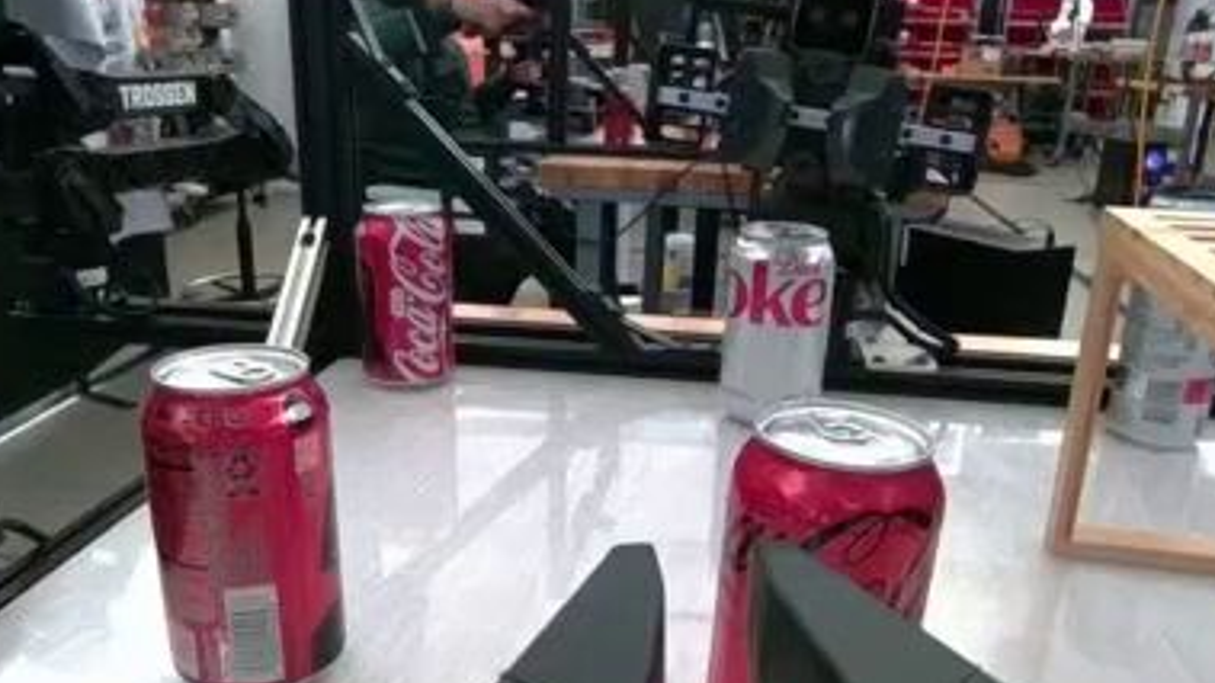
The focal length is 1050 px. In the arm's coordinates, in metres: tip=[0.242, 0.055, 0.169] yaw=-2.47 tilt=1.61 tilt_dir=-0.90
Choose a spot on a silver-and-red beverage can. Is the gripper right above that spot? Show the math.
Silver-and-red beverage can: pixel (242, 476)
Spot straight below the gripper: below the picture
Gap right in the picture ~ -0.126 m
Gap up in the picture ~ 0.235 m
Picture right, in the arm's axes = (cos(yaw), sin(yaw)) = (cos(-2.47), sin(-2.47)) = (-0.783, -0.622)
Picture up, in the arm's axes = (-sin(yaw), cos(yaw)) = (0.622, -0.783)
Move = gap right * picture right + gap up * picture up = -0.126 * (-0.783, -0.622) + 0.235 * (0.622, -0.783) = (0.245, -0.106) m
Target = tip + move = (0.242, 0.055) + (0.245, -0.106) = (0.487, -0.051) m
Distance to move = sqrt(0.245**2 + (-0.106)**2) = 0.267 m
Lined up (within 0.02 m)? 0.267 >= 0.02, so no
